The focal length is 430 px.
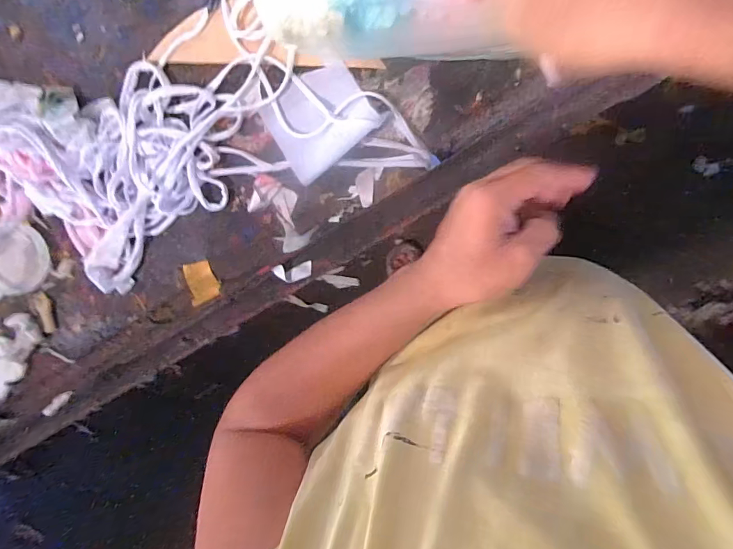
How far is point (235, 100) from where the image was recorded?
48.1cm

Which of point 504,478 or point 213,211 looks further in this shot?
point 213,211

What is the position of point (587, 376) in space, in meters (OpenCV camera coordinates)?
(0.147, 0.068, 0.303)

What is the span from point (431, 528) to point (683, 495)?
0.122 metres

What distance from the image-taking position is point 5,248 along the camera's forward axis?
52.4cm

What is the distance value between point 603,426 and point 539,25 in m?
0.221

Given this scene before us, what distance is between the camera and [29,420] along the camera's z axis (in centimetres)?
57.3

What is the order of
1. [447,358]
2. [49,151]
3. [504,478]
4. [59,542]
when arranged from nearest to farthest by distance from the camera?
[504,478] < [447,358] < [49,151] < [59,542]

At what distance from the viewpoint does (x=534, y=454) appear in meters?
0.265

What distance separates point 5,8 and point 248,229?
1.394 feet

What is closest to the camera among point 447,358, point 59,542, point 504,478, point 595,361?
point 504,478

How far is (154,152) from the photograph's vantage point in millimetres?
483

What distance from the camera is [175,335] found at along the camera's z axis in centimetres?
53.7

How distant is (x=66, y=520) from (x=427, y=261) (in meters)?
0.596

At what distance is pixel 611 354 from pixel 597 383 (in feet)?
0.105

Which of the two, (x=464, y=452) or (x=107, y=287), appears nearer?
(x=464, y=452)

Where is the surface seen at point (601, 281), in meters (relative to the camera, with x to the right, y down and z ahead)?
(0.205, 0.006, 0.398)

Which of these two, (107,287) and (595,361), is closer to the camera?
(595,361)

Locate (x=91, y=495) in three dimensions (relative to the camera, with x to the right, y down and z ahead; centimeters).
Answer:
(-37.4, 29.9, 55.7)

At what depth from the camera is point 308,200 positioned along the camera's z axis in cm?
50.0

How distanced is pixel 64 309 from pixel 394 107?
0.490 meters

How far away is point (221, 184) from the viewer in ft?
1.637

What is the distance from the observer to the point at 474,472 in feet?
0.848
